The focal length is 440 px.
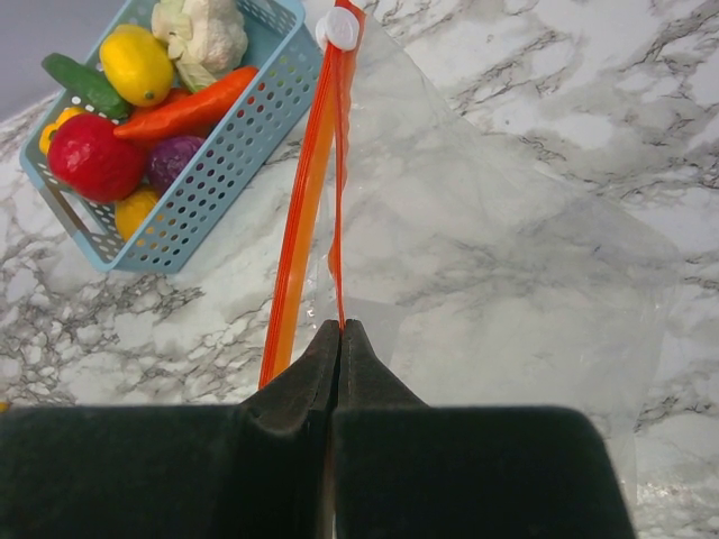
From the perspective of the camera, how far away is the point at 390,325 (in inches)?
14.99

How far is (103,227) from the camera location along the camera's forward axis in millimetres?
449

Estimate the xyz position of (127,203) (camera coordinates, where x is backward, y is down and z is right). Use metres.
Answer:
(-0.432, -0.067, -0.232)

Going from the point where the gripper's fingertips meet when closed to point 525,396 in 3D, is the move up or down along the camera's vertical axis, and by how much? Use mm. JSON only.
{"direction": "down", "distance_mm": 76}

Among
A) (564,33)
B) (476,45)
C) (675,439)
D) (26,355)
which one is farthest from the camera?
(26,355)

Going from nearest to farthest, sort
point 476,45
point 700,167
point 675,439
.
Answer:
point 675,439 → point 700,167 → point 476,45

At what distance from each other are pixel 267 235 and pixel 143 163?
0.439 feet

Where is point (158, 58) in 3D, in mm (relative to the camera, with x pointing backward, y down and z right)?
(-408, -199, -190)

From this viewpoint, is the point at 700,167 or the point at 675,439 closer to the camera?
the point at 675,439

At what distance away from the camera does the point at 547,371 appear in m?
0.33

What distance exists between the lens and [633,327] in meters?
0.32

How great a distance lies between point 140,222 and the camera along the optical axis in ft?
1.40

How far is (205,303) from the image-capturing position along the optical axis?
1.485 feet

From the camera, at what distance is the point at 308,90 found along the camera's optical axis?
42.8cm

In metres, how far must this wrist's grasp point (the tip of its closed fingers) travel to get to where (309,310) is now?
0.27

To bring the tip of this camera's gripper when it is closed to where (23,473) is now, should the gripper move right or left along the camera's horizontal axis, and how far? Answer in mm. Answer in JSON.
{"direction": "left", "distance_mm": 18}

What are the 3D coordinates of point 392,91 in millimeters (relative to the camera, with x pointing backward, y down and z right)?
(-419, -172, 29)

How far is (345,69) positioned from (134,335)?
0.43 metres

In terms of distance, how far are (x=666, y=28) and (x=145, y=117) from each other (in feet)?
1.45

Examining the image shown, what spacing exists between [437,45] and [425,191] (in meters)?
0.14

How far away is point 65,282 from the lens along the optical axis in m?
0.53

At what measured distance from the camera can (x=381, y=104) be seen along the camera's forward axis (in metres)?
0.42

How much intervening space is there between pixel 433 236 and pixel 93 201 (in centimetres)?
31.9

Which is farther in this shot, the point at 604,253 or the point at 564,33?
the point at 564,33

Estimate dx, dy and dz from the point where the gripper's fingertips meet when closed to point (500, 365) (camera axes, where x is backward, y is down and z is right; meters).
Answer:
(-0.195, 0.054, 0.114)

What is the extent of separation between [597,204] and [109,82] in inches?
18.13

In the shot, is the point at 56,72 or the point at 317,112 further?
the point at 56,72
